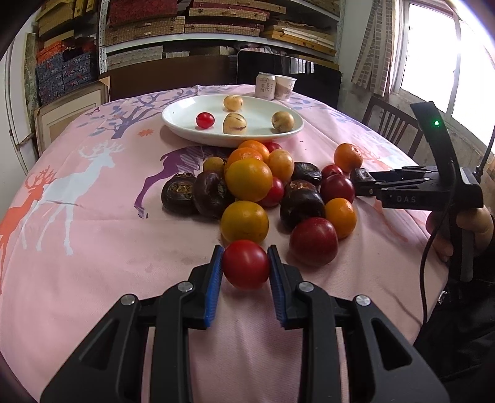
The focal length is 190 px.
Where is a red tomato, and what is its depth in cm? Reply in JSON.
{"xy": [245, 264], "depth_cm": 10.4}
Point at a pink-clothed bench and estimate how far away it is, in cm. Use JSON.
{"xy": [92, 247], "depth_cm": 12.5}
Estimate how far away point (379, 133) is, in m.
0.793
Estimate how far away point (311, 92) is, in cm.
131.2
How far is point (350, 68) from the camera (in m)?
1.209
